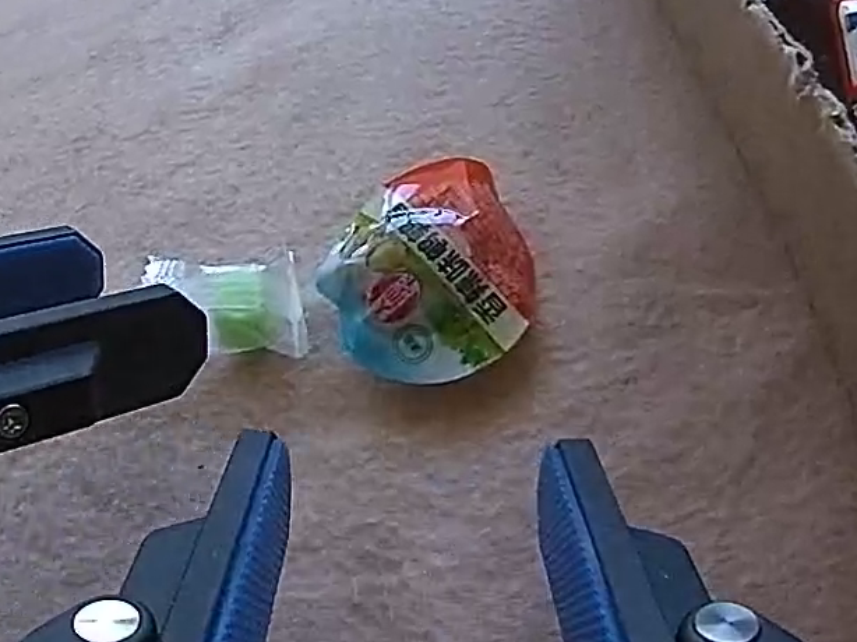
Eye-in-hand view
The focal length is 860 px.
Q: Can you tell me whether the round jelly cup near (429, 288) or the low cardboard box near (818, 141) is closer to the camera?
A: low cardboard box
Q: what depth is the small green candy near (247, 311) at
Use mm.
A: 163
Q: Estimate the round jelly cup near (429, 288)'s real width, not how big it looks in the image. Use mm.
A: 39
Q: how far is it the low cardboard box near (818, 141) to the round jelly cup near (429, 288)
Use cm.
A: 7.5
